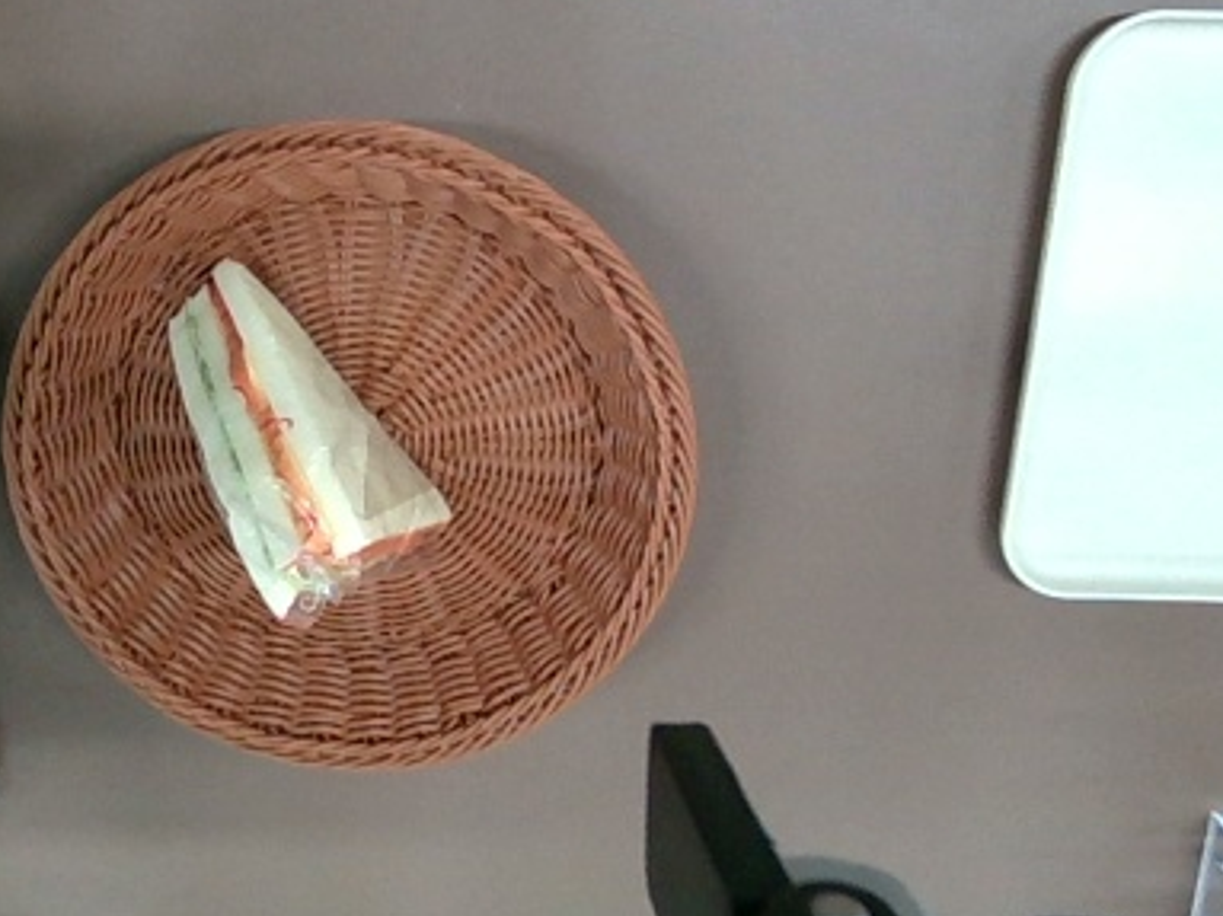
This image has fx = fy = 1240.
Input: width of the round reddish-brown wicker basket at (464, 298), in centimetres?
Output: Best guess: 29.0 cm.
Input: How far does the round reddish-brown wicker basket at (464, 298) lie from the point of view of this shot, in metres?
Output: It's 0.538 m away.
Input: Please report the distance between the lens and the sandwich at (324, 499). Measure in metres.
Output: Somewhere near 0.459 m.
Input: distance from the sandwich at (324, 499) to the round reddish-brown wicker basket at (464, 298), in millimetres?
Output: About 122 mm.
